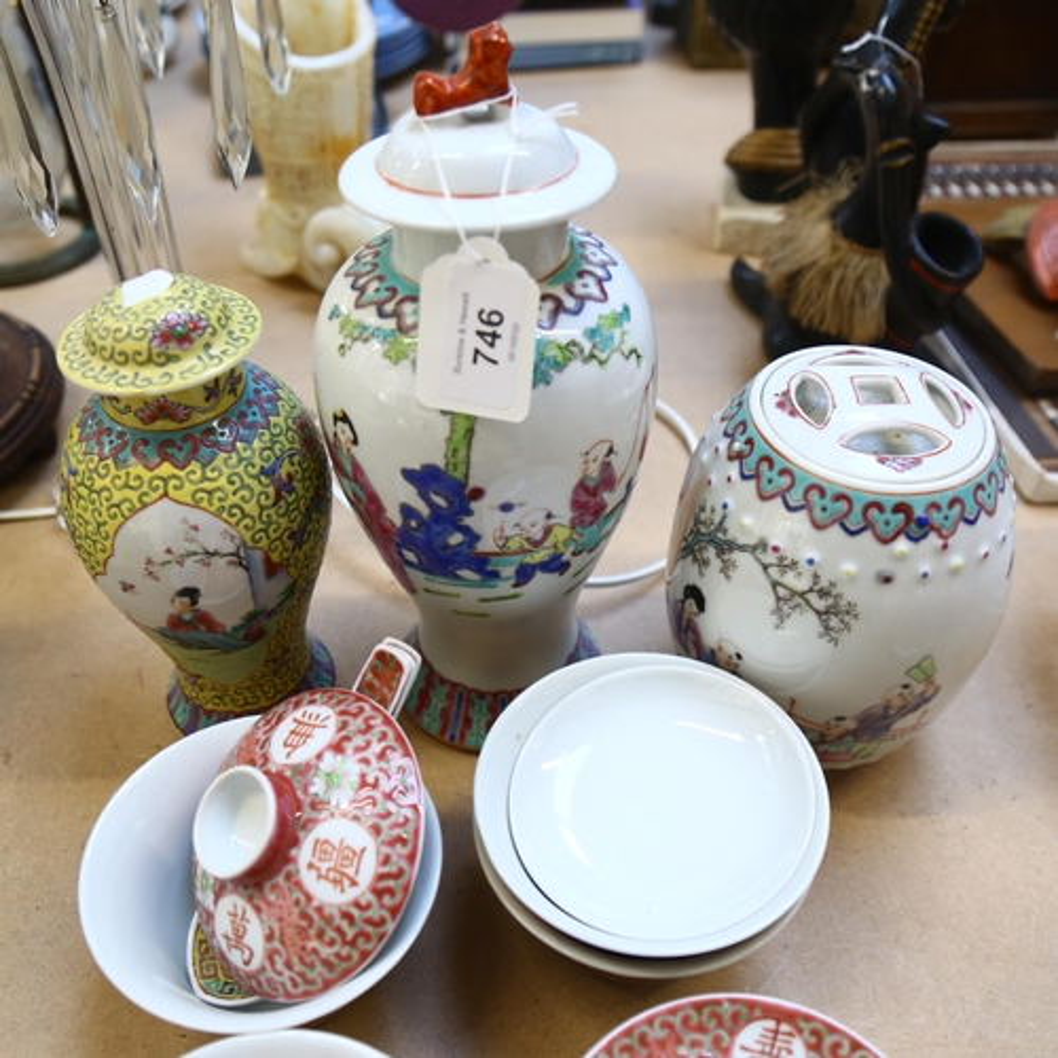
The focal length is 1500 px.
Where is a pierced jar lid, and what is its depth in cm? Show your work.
Location: (872, 420)
Edges: (752, 394), (995, 445)
Apparent size = √((995 - 752)² + (445 - 394)²) = 248 px
Real size ≈ 8.3 cm
Depth = focal length × real size / apparent size = 1500 × 8.3 / 248 = 50.2 cm
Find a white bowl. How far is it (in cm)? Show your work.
Location: (163, 896)
Edges: (87, 845), (384, 976)
Apparent size = √((384 - 87)² + (976 - 845)²) = 325 px
Real size ≈ 10.5 cm
Depth = focal length × real size / apparent size = 1500 × 10.5 / 325 = 48.5 cm
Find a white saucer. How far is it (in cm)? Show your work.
Location: (500, 788)
Edges: (483, 750), (800, 898)
Apparent size = √((800 - 483)² + (898 - 750)²) = 350 px
Real size ≈ 11.7 cm
Depth = focal length × real size / apparent size = 1500 × 11.7 / 350 = 50.1 cm
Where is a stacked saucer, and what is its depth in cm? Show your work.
Location: (648, 815)
Edges: (475, 777), (822, 853)
Apparent size = √((822 - 475)² + (853 - 777)²) = 355 px
Real size ≈ 11.8 cm
Depth = focal length × real size / apparent size = 1500 × 11.8 / 355 = 49.9 cm
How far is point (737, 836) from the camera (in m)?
0.490
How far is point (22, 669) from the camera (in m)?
0.632
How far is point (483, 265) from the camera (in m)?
0.450
